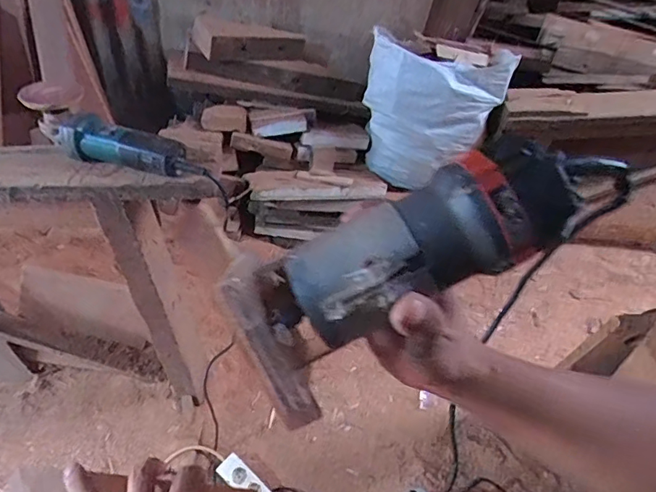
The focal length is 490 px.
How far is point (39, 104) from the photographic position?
77.5cm

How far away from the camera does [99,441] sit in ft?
4.22

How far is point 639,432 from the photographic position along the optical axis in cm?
37.3

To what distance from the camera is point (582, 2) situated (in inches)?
46.87

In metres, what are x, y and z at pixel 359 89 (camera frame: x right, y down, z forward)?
(0.099, -0.485, 1.529)

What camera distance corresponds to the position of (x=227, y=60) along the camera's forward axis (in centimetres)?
142.3

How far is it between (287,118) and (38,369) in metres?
0.99

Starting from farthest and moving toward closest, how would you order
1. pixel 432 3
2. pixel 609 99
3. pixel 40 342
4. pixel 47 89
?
1. pixel 432 3
2. pixel 609 99
3. pixel 40 342
4. pixel 47 89

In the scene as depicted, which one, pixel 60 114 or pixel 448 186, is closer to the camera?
pixel 448 186

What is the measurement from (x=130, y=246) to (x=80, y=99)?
2.195 ft

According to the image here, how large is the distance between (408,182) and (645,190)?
2.253 feet

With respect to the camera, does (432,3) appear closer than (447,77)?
No

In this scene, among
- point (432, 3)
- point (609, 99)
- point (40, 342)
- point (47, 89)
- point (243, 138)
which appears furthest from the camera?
point (432, 3)

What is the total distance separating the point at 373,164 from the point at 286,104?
0.34 metres

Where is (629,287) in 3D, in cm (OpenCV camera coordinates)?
(101.0, 14.0, 164.7)

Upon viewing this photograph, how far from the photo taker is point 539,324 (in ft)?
5.44

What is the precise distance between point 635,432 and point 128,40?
5.075 ft

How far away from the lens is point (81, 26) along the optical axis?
1.36 metres

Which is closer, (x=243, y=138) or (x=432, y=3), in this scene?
(x=243, y=138)

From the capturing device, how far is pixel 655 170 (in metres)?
1.38

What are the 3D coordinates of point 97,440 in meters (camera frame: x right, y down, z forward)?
(-0.603, 0.508, 1.286)

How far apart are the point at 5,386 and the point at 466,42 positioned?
5.060 ft

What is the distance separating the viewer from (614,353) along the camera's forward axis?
1.04 m
